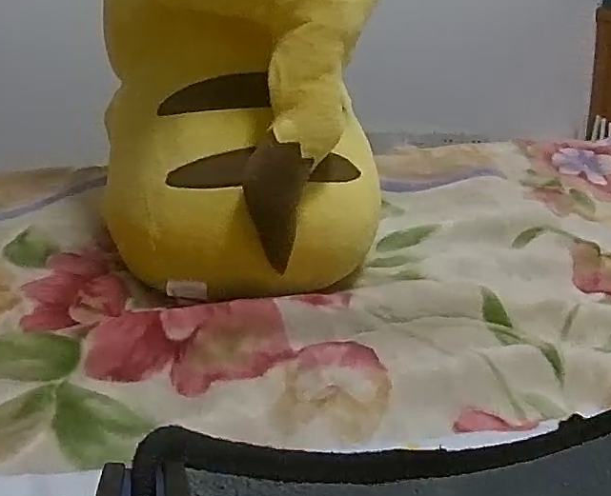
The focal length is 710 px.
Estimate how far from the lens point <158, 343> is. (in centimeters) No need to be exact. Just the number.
48
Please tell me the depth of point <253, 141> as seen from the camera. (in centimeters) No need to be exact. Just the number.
52
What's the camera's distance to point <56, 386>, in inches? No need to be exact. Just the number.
17
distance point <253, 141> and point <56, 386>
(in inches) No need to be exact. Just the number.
9
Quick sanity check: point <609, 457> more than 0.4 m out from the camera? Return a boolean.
false
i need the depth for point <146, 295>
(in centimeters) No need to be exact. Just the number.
55
